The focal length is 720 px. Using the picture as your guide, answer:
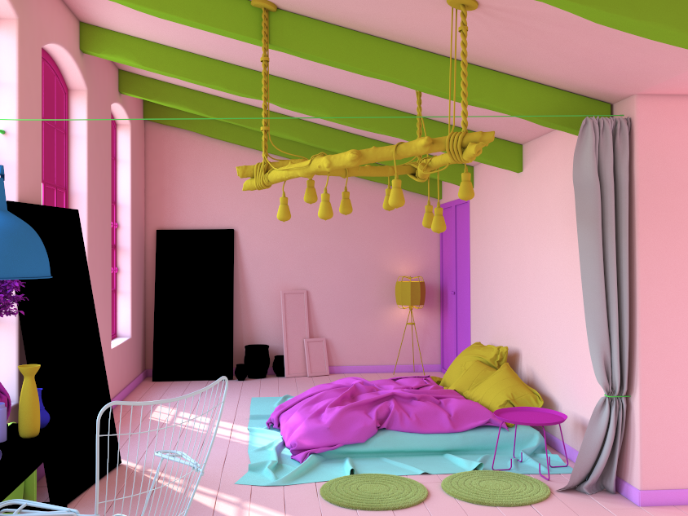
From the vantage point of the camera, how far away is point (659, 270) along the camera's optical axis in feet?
17.1

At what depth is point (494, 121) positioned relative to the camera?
6.88m

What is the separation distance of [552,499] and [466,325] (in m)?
4.53

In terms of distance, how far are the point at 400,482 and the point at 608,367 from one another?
1.79m

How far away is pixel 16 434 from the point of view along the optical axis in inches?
157

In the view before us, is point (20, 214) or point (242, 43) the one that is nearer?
point (20, 214)

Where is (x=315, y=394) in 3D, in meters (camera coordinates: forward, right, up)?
(7.46, -0.29, -1.41)

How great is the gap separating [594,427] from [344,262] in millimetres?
6071

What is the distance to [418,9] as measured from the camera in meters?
4.64

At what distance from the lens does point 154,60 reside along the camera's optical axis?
23.4ft

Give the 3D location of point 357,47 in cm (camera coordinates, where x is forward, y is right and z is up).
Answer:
(533, 10, 156)

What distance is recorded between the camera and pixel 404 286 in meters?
10.7

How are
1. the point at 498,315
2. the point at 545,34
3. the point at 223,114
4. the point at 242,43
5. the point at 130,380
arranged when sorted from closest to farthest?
the point at 545,34
the point at 242,43
the point at 498,315
the point at 223,114
the point at 130,380

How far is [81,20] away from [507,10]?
457cm

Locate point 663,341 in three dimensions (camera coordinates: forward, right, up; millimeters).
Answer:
(5222, 2282, -598)

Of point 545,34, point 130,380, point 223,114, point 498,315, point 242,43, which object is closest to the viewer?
point 545,34

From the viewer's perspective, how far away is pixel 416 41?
524 centimetres

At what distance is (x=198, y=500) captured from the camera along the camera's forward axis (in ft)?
17.4

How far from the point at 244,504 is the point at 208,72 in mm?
4183

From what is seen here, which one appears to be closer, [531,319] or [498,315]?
[531,319]

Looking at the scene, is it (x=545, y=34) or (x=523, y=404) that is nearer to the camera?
(x=545, y=34)

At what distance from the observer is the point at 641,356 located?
205 inches

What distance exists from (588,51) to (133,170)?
269 inches
